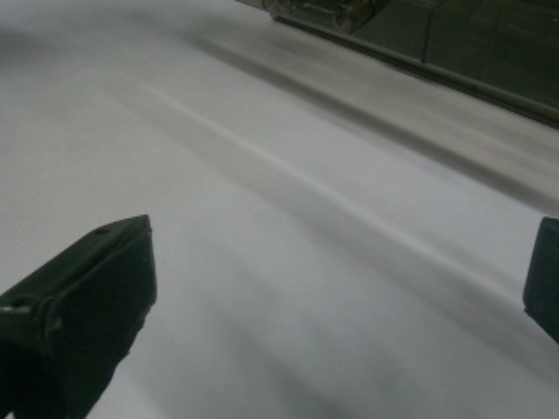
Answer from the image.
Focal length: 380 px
> Distance from point 184,255 to point 395,398 (centimetres)? Return JSON.
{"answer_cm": 10.0}
> How far from point 549,123 is point 416,243 (centimetres)? Return JSON.
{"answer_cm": 10.0}
> Compare point 62,144 with point 516,28: which one is closer to the camera? Return JSON.
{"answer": "point 516,28"}
